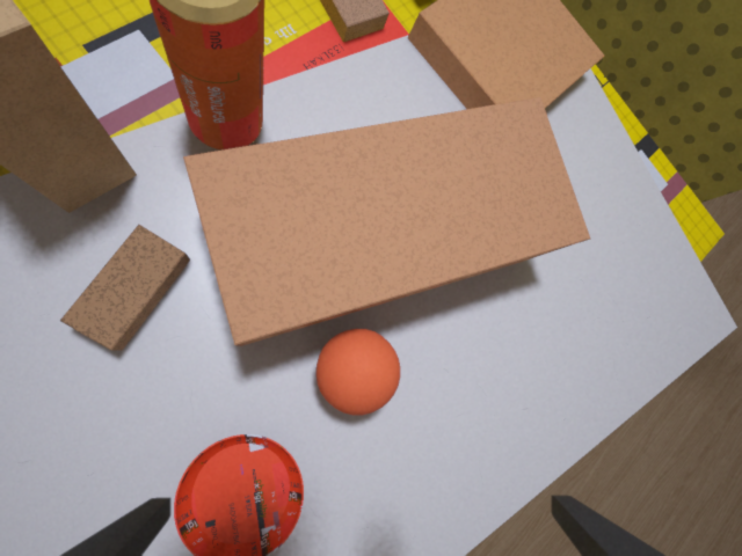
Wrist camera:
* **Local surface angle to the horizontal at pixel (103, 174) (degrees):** 90
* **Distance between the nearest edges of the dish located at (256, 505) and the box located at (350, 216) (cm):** 6
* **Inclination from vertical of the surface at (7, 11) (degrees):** 89
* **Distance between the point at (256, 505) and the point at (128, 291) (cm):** 16
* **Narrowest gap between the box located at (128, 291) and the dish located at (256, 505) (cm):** 8
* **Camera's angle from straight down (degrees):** 17
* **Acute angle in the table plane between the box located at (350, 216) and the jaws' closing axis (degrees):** 18
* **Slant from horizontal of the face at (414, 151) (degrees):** 0
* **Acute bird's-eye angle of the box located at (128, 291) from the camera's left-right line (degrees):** 59
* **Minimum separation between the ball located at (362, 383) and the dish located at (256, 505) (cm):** 4
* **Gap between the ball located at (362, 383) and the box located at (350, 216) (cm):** 1
